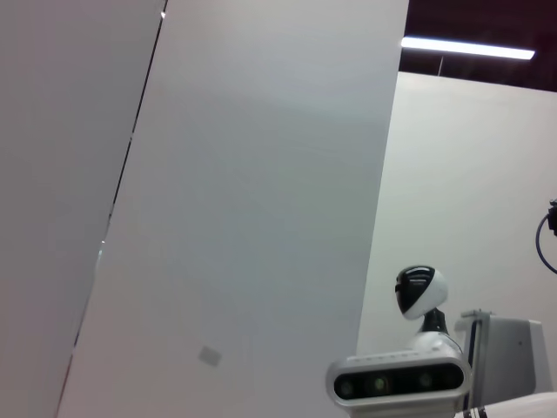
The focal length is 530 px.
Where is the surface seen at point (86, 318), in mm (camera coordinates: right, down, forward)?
(-275, 158, 793)

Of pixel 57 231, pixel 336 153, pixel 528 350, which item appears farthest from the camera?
pixel 528 350

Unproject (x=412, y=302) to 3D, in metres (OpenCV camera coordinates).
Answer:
(0.536, 0.347, 2.030)

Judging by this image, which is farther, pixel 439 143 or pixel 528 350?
pixel 439 143

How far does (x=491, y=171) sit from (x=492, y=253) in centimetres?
49.9

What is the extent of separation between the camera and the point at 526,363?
6.133 ft

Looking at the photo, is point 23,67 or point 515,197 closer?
point 23,67

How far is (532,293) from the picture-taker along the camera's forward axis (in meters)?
2.910

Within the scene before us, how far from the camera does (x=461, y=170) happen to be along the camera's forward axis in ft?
10.271

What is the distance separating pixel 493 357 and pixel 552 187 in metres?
1.600

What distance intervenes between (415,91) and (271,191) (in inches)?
107.97

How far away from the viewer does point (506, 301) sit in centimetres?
290.1

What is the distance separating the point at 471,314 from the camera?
6.551 ft

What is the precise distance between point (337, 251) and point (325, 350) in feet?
0.473

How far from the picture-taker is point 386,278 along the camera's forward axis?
2.952 m

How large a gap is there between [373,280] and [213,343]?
228.0 cm

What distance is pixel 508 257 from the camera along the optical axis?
9.735 ft

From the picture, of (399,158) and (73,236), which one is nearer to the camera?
(73,236)

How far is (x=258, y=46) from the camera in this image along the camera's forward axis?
2.926ft

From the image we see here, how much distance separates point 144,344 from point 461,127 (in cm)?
287.1

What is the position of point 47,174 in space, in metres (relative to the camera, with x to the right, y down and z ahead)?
(-0.276, -0.045, 0.656)

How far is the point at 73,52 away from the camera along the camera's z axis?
672mm

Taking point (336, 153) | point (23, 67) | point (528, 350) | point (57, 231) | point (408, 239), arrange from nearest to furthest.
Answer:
point (23, 67) → point (57, 231) → point (336, 153) → point (528, 350) → point (408, 239)
